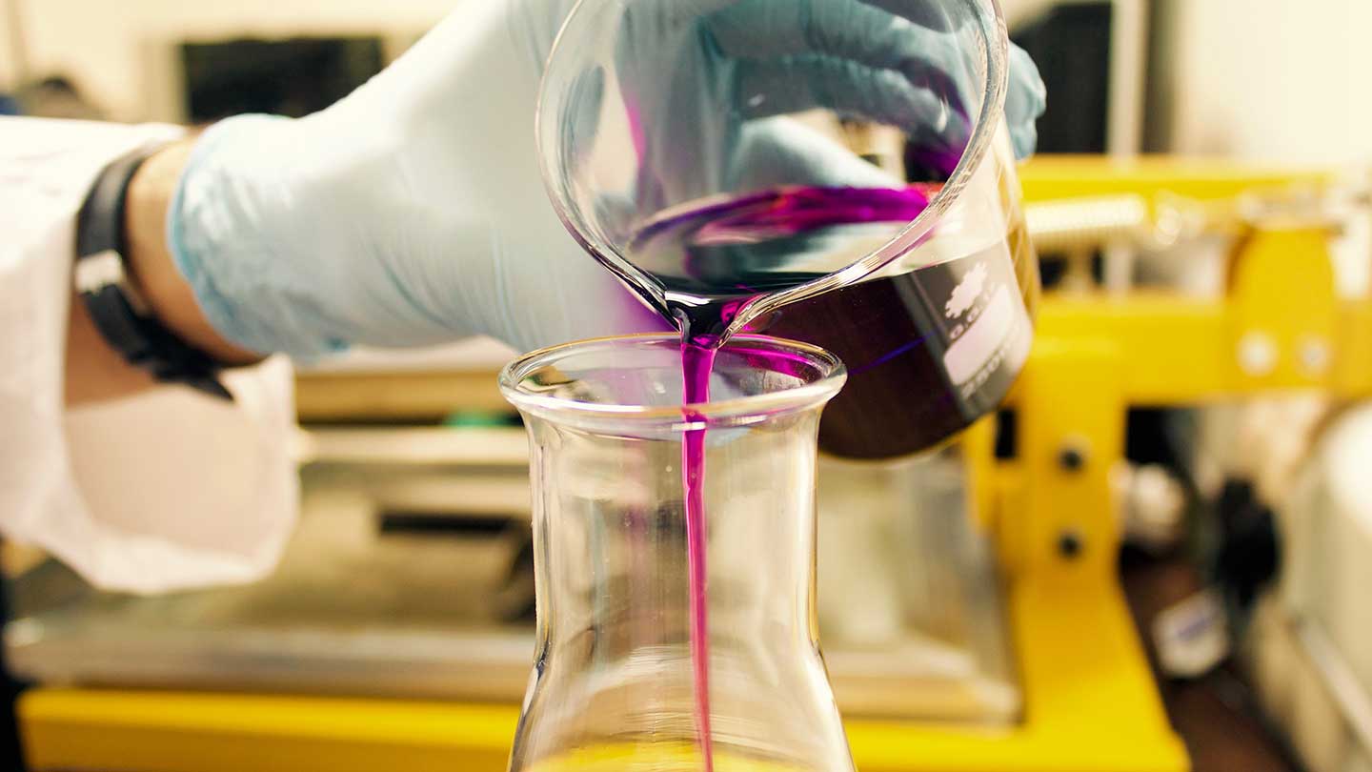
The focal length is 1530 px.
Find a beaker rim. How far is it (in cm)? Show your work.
Position in the image: (675, 413)
Edge pixels: (499, 388), (845, 379)
Span in the image = sqrt((845 - 499)**2 + (388 - 379)**2) = 346 px
Real span ~ 6.0 cm
Distance from the camera = focal length * real span / span in the image = 1530 * 6.0 / 346 = 26.5 cm
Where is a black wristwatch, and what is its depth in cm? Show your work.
Position in the image: (124, 295)
Edge pixels: (90, 189), (171, 380)
Span in the image = sqrt((171 - 90)**2 + (380 - 189)**2) = 207 px
Real span ~ 5.8 cm
Distance from the camera = focal length * real span / span in the image = 1530 * 5.8 / 207 = 42.9 cm
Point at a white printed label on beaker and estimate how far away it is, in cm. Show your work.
Position in the image: (981, 338)
Edge pixels: (951, 379), (1009, 290)
Span in the image = sqrt((1009 - 951)**2 + (379 - 290)**2) = 106 px
Real span ~ 2.3 cm
Distance from the camera = focal length * real span / span in the image = 1530 * 2.3 / 106 = 33.2 cm
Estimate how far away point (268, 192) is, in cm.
40.8
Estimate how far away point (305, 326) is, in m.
0.423
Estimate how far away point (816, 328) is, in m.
0.323
